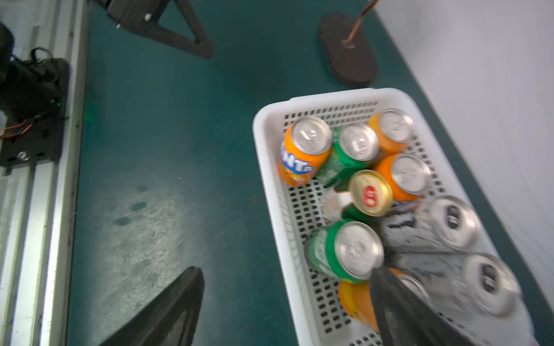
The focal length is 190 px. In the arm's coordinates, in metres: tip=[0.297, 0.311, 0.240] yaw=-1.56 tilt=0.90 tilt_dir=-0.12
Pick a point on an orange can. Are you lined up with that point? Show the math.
Orange can: at (302, 150)
Where the gripper would land, going straight down: (257, 268)
Error right in the image: about 0.040 m
Error up in the image: about 0.128 m
Image right, in the arm's axes = (cos(yaw), sin(yaw)) = (cos(-1.56), sin(-1.56)) = (0.011, -1.000)
Image up, in the arm's axes = (-sin(yaw), cos(yaw)) = (1.000, 0.011)
Move = error right * image right + error up * image up = 0.040 * (0.011, -1.000) + 0.128 * (1.000, 0.011) = (0.128, -0.039) m
New position = tip + move = (0.297, 0.311) + (0.128, -0.039) = (0.425, 0.272) m
Distance to move = sqrt(0.128^2 + (-0.039)^2) = 0.134 m
Lined up (within 0.02 m)? 0.134 >= 0.02, so no
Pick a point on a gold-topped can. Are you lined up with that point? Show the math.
Gold-topped can: at (371, 192)
Where the gripper would land, going straight down: (257, 268)
Error right in the image: about 0.125 m
Error up in the image: about 0.082 m
Image right, in the arm's axes = (cos(yaw), sin(yaw)) = (cos(-1.56), sin(-1.56)) = (0.011, -1.000)
Image up, in the arm's axes = (-sin(yaw), cos(yaw)) = (1.000, 0.011)
Move = error right * image right + error up * image up = 0.125 * (0.011, -1.000) + 0.082 * (1.000, 0.011) = (0.083, -0.124) m
New position = tip + move = (0.297, 0.311) + (0.083, -0.124) = (0.380, 0.187) m
Distance to move = sqrt(0.083^2 + (-0.124)^2) = 0.149 m
Lined up (within 0.02 m)? 0.149 >= 0.02, so no
